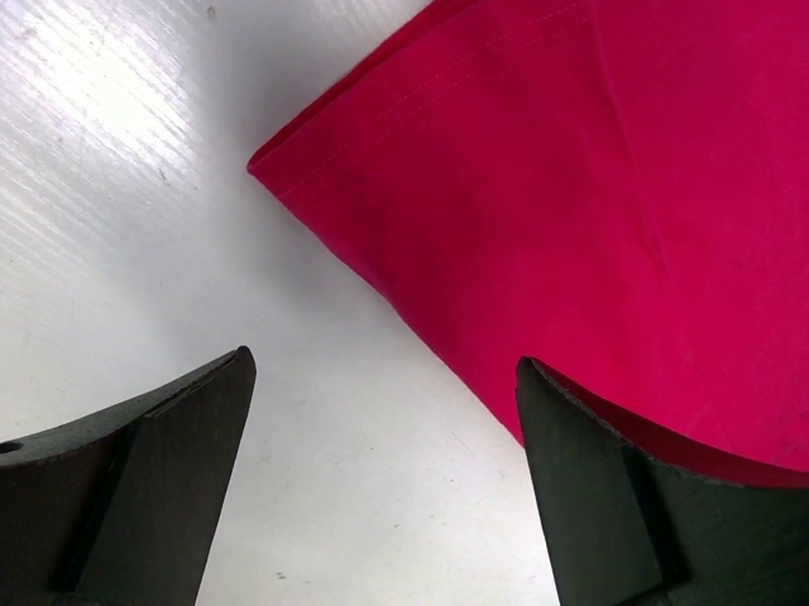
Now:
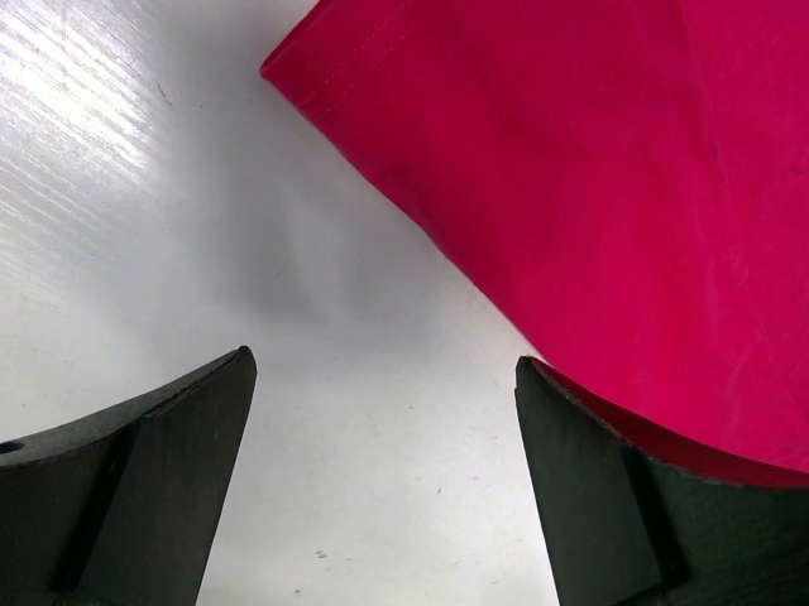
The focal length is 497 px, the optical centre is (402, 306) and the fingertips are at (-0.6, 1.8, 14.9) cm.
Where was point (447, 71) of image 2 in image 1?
[415, 170]
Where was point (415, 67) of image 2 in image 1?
[386, 167]
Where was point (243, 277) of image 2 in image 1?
[224, 327]
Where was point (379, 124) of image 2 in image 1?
[353, 214]
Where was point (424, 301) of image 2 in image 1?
[386, 362]
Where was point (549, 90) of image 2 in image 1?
[506, 187]
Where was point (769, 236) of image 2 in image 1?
[712, 321]
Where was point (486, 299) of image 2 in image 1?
[442, 364]
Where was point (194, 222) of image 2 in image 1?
[183, 281]
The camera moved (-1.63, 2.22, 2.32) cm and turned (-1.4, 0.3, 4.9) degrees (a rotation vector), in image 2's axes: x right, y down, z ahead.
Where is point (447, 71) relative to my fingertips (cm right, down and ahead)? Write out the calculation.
In image 1: (415, 170)
Lens distortion: small
Corrected for the turn = (415, 170) rotated by (1.4, -0.3, -4.9) degrees = (400, 156)
Parallax in y = 156 - 71 = 85 px
Pixels from centre = 156 - 306 = -150 px
Depth = (focal length * move down - pixels from centre * move ahead) / parallax = (497 * 2.22 - (-150) * 2.32) / 85 = (1103.34 - (-348)) / 85 = 1451.34 / 85 = 17.1 cm
Right of the camera = (x - centre x) * depth / focal length = (447 - 402) * 17.1 / 497 = 1.5 cm
Down from the camera = (y - centre y) * depth / focal length = (71 - 306) * 17.1 / 497 = -8.1 cm
From the fingertips = (right, down, depth) - fingertips = (1.5, -8.1, 17.1) - (-0.6, 1.8, 14.9) = (2.1, -9.9, 2.2) cm
Would the fingertips close on that exact spot? no
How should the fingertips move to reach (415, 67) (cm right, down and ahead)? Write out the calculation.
In image 1: (386, 167)
Lens distortion: small
Corrected for the turn = (386, 167) rotated by (1.4, -0.3, -4.9) degrees = (371, 156)
Parallax in y = 156 - 67 = 89 px
Pixels from centre = 156 - 306 = -150 px
Depth = (focal length * move down - pixels from centre * move ahead) / parallax = (497 * 2.22 - (-150) * 2.32) / 89 = (1103.34 - (-348)) / 89 = 1451.34 / 89 = 16.3 cm
Right of the camera = (x - centre x) * depth / focal length = (415 - 402) * 16.3 / 497 = 0.4 cm
Down from the camera = (y - centre y) * depth / focal length = (67 - 306) * 16.3 / 497 = -7.8 cm
From the fingertips = (right, down, depth) - fingertips = (0.4, -7.8, 16.3) - (-0.6, 1.8, 14.9) = (1.0, -9.6, 1.4) cm
Would the fingertips close on that exact spot? no
